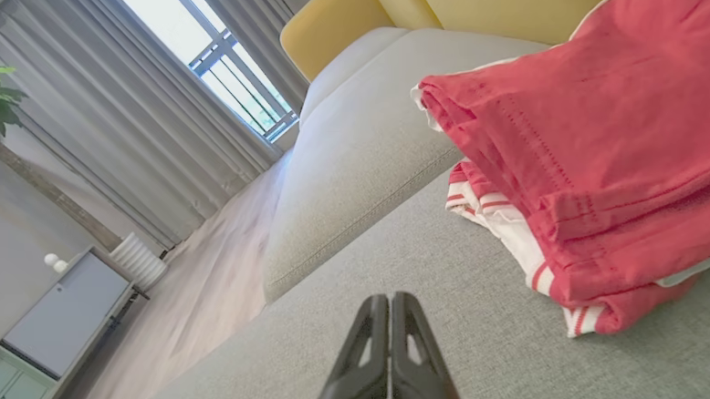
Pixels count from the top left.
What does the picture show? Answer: A gripper is over a sofa with folded clothing on it, in a room with curtains, a window, a plant and a low cabinet.
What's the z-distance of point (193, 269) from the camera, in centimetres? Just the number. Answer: 283.4
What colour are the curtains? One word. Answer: Grey
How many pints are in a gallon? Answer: There are eight pints in a gallon.
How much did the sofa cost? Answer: I can't tell the sofa's price from a photo.
